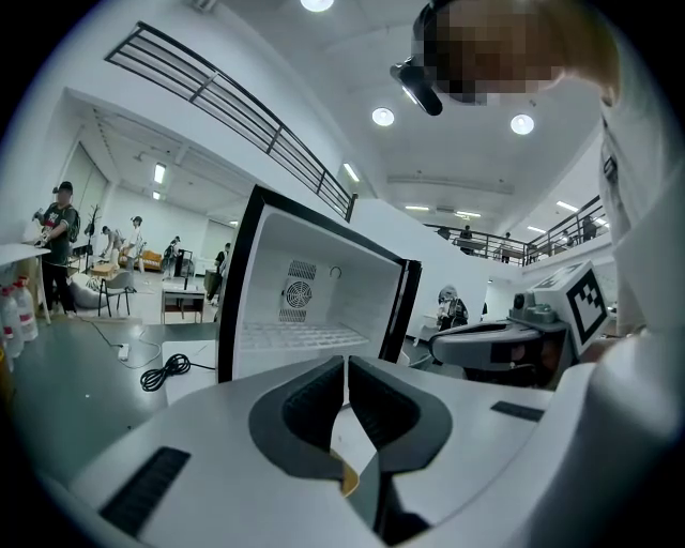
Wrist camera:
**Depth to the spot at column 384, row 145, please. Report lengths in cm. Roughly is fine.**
375 centimeters

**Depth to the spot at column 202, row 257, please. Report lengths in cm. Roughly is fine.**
360 centimeters

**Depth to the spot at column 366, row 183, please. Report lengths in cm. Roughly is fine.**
481 centimeters

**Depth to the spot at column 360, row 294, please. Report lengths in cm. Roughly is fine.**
53 centimeters

